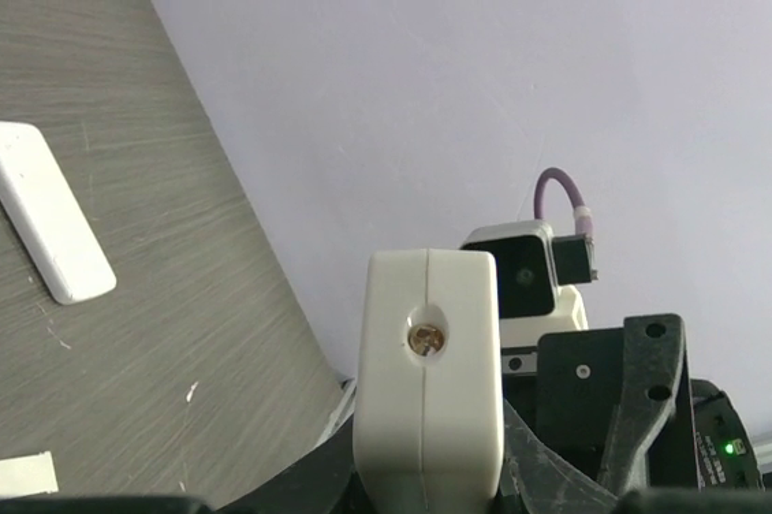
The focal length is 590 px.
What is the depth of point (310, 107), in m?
0.733
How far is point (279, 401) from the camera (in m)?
0.669
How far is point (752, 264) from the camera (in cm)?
76.6
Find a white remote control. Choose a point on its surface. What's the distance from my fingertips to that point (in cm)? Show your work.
Where the fingertips would meet: pixel (431, 402), depth ≈ 14.9 cm
White remote control: pixel (7, 144), depth ≈ 40.9 cm
Forward = object depth − fingertip depth = 40.9 − 14.9 = 26.0 cm
Right of the fingertips ≈ -30.3 cm
Down from the fingertips ≈ -14.8 cm
Straight-line distance = √(forward² + right² + down²) = √(26.0² + (-30.3)² + (-14.8)²) = 42.6 cm
